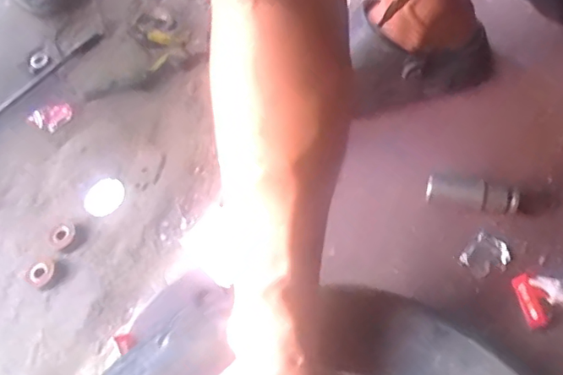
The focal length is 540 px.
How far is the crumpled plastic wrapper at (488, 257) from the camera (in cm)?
47.3
